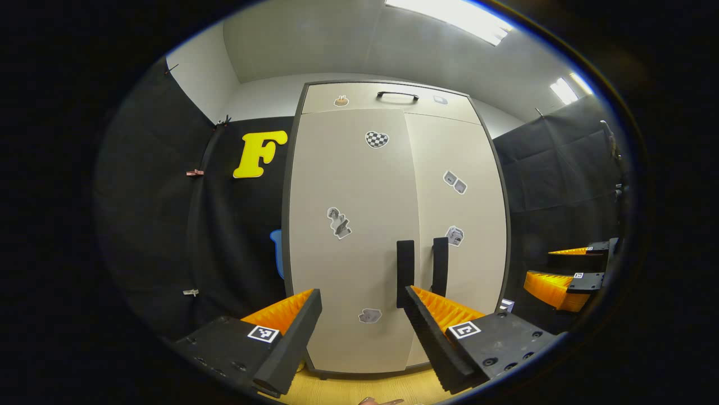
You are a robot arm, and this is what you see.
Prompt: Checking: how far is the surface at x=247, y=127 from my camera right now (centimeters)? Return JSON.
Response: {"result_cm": 81.3}

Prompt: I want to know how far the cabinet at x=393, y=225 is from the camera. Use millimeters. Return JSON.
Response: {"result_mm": 295}

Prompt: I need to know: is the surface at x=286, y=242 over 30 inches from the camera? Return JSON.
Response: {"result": false}

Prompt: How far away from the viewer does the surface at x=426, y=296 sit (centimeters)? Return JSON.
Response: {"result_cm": 11.8}

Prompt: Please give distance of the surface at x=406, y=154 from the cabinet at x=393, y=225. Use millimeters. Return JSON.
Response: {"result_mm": 155}

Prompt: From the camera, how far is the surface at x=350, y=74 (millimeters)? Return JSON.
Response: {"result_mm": 1159}

